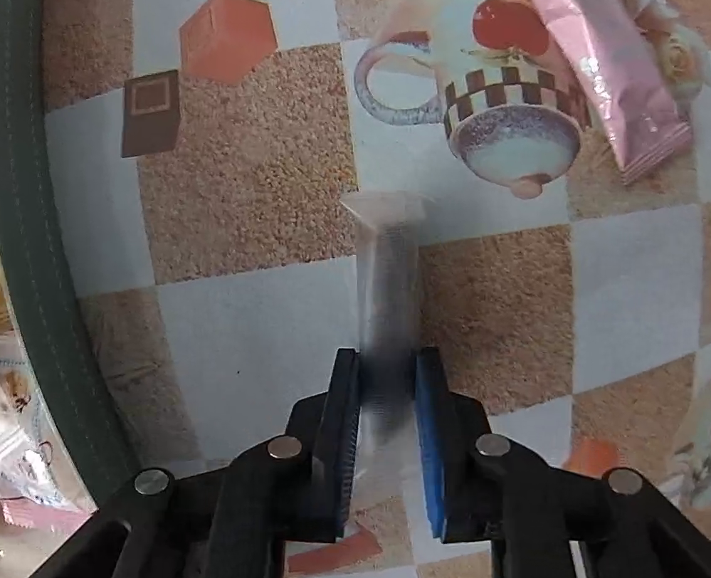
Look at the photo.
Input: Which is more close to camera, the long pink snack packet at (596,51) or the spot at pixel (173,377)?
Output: Closer: the long pink snack packet at (596,51)
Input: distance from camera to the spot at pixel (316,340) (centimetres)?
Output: Estimated at 13.0 centimetres.
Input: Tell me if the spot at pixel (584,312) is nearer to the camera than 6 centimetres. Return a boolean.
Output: false
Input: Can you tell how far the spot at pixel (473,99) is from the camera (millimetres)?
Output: The depth is 118 millimetres.
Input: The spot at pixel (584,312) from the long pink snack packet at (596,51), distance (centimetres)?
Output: 8.6 centimetres
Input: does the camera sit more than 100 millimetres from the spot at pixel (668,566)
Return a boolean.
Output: false
